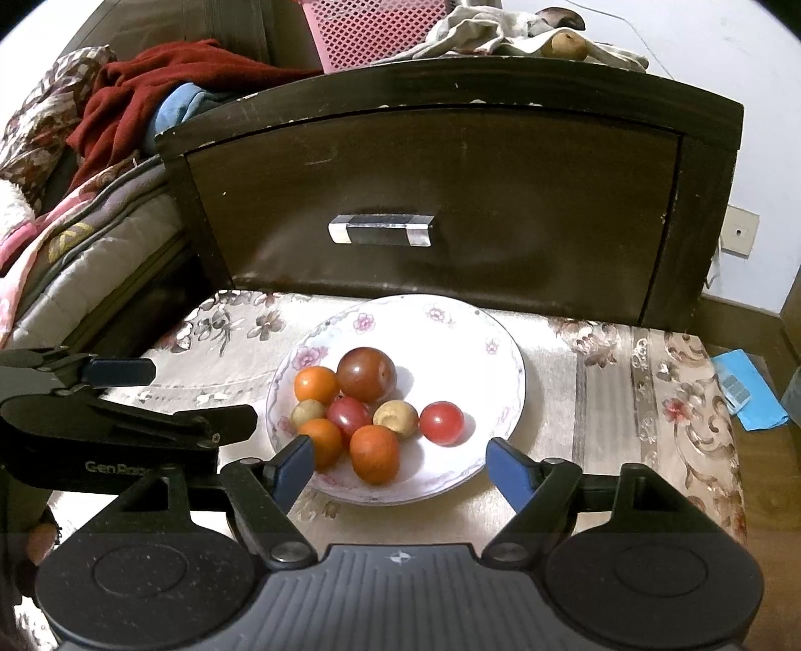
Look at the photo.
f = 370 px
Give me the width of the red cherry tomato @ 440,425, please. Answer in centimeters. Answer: 2.8 centimeters
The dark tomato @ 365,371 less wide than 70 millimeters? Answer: yes
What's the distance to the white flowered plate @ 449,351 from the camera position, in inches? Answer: 11.3 inches
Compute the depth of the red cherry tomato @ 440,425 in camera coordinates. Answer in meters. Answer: 0.224 meters
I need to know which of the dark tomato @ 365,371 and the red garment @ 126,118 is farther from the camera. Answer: the red garment
